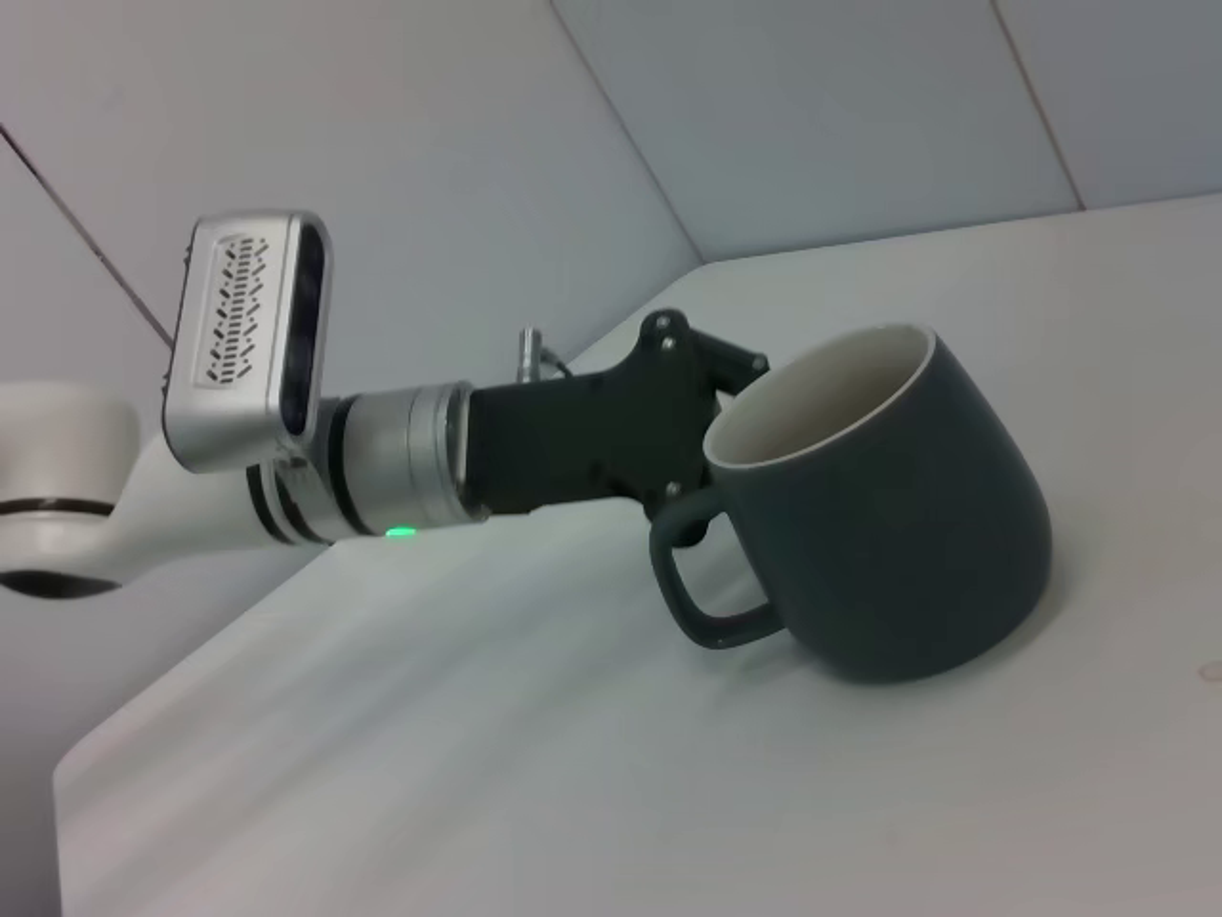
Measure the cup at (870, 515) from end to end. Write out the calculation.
Real size ~ 13.1 cm
Endpoints: (678, 621), (1011, 438)
Size in the image = sqrt((1011 - 678)**2 + (621 - 438)**2) = 380 px
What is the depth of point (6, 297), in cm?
72.6
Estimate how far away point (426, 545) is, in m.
0.728
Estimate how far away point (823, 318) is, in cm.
68.5
